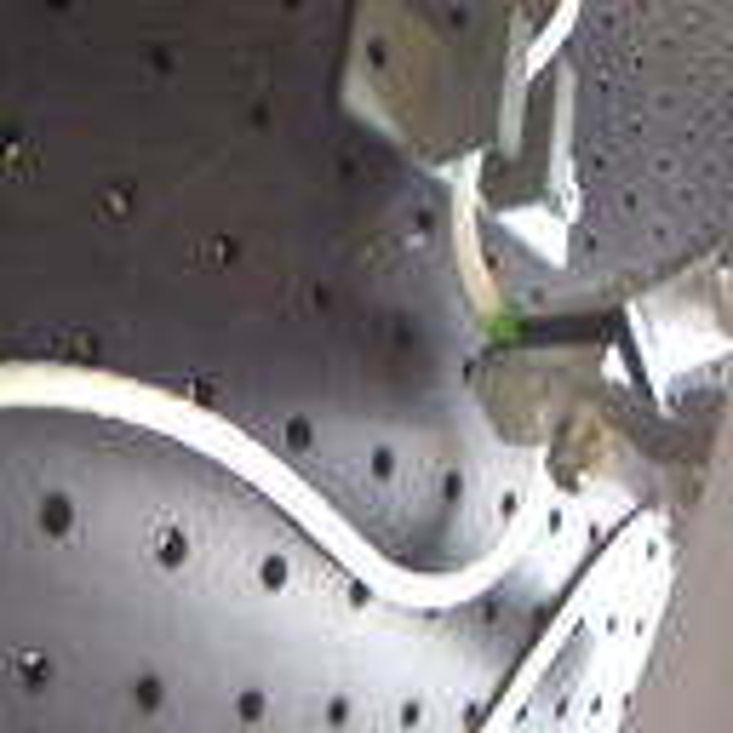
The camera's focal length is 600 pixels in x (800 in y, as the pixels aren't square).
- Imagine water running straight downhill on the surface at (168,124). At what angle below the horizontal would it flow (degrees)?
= 0
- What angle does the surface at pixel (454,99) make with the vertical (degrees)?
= 1
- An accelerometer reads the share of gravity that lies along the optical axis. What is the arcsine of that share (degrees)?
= 55
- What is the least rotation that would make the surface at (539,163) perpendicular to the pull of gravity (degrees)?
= 82
